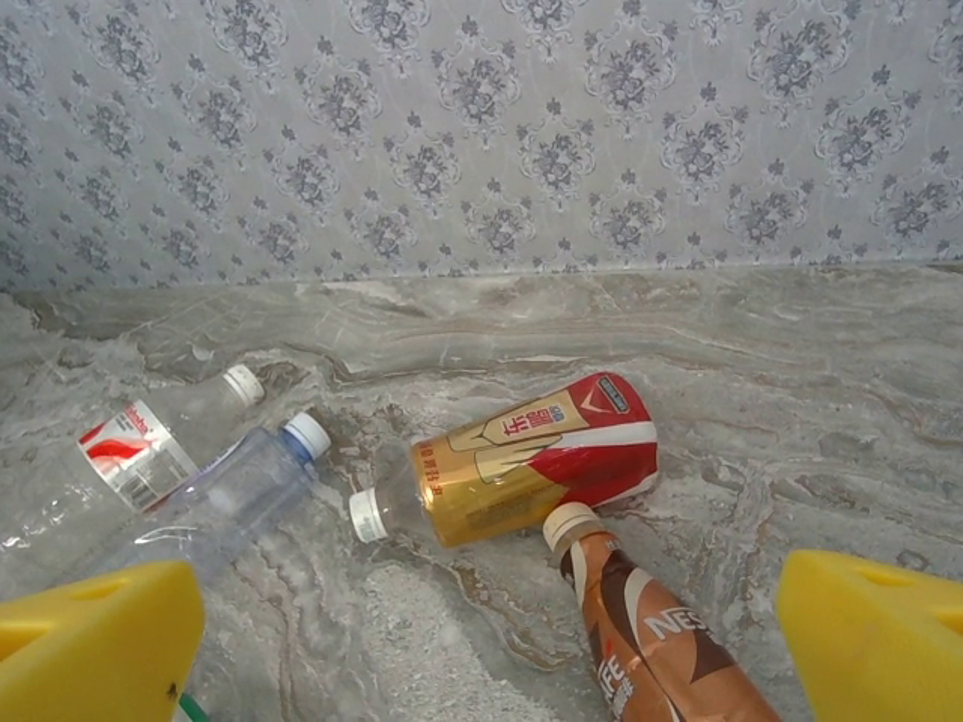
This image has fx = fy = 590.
> If this scene were split into depth-ordered layers for compositing, would the layer for the red-white label @ (131,450) sit above the layer for the brown bottle @ (664,668)?
No.
> In a copy of this image mirrored left-to-right, is the red-white label @ (131,450) to the left or right of the brown bottle @ (664,668)?
Right.
> If my eyes are on the red-white label @ (131,450) and I'm where the camera is, should I glance left or right to spot the brown bottle @ (664,668)?
Right.
> To bring the camera into contact with one of the red-white label @ (131,450) or the brown bottle @ (664,668), which needs less travel?
The brown bottle.
